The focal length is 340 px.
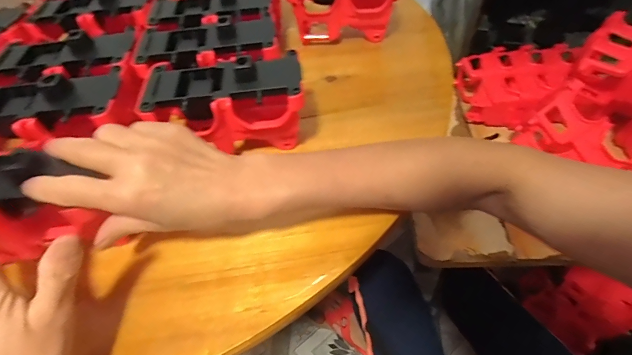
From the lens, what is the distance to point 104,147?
24.0cm

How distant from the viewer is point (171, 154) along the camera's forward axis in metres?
0.241

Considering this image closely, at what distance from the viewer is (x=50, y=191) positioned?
232mm

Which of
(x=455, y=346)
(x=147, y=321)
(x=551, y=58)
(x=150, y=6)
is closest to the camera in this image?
(x=147, y=321)

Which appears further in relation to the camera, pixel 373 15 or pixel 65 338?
pixel 373 15

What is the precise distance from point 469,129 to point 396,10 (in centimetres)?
25.7

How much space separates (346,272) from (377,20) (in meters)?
0.359

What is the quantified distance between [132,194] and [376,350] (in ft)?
1.357

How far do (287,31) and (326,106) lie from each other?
195 mm

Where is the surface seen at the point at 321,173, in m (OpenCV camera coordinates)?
(0.004, -0.003, 0.259)

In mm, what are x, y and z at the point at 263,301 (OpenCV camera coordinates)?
(-44, 102, 283)

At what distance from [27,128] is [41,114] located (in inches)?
0.68

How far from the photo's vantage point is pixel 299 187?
0.255m

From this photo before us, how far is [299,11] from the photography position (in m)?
0.475

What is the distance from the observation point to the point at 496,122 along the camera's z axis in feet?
2.051

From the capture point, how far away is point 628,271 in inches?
8.53

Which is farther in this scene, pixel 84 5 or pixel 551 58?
pixel 551 58

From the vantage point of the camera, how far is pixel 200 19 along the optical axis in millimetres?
409

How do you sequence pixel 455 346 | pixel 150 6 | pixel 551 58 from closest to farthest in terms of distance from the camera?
1. pixel 150 6
2. pixel 551 58
3. pixel 455 346

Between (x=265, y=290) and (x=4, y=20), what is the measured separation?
1.580 ft

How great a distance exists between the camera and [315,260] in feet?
0.991

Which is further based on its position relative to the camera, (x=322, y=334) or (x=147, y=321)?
(x=322, y=334)

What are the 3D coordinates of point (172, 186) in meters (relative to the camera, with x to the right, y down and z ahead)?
(-0.097, 0.006, 0.232)
